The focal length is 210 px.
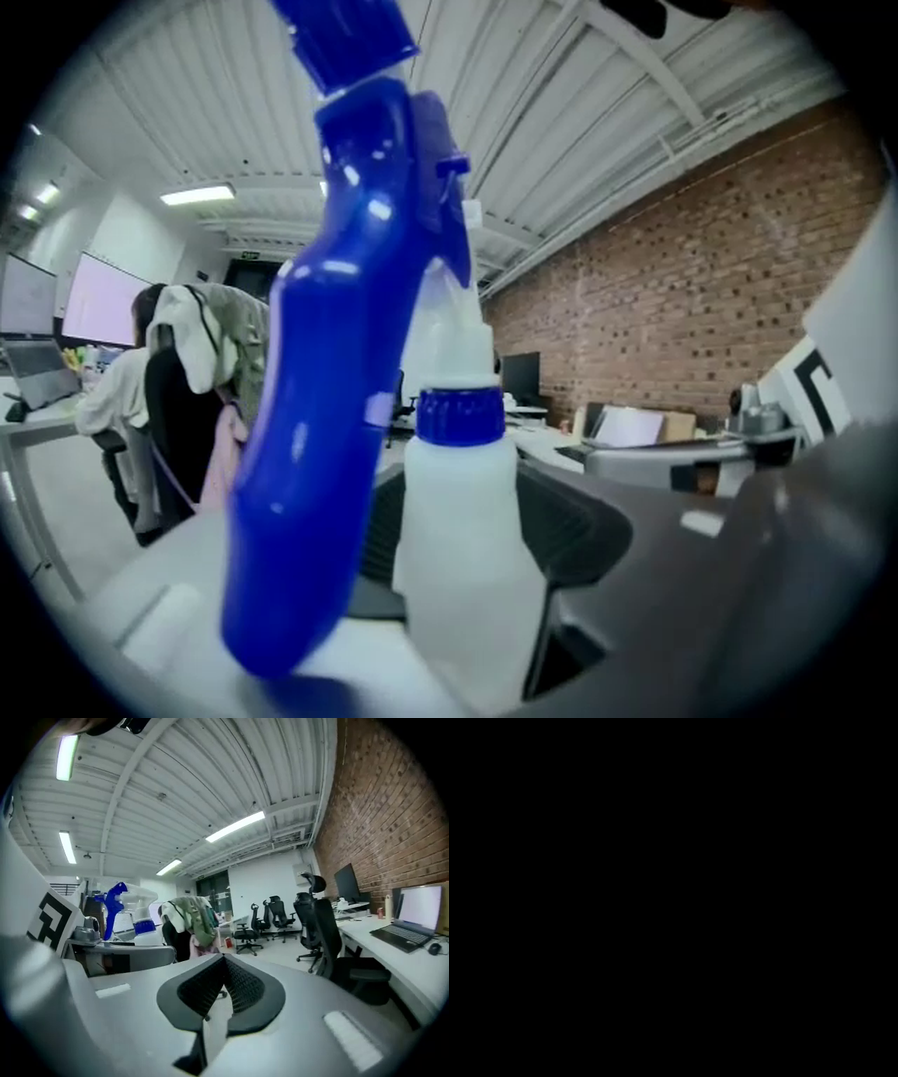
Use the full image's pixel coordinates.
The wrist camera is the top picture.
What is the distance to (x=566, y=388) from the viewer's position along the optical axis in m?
1.55

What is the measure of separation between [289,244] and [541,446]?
3.62 meters

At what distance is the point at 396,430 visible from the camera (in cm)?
274.8

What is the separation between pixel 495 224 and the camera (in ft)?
6.24

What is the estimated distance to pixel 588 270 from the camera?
145.6 cm

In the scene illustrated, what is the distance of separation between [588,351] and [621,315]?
0.34 meters

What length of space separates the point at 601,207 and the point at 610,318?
2.872 feet

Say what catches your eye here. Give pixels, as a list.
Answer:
- bottle [459,555]

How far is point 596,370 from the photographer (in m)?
1.32

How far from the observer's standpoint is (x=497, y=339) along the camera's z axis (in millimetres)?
2715

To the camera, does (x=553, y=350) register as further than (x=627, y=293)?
Yes

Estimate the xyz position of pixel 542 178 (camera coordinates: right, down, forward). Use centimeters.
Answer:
(76.1, -151.5, 138.0)

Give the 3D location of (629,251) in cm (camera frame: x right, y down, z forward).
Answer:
(122.1, -73.8, 111.1)

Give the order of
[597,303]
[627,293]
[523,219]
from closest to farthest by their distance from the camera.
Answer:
1. [627,293]
2. [597,303]
3. [523,219]

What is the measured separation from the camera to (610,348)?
1.23m

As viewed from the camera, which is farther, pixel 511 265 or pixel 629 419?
pixel 511 265

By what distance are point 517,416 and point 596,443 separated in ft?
2.31

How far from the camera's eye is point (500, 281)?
2.52 metres
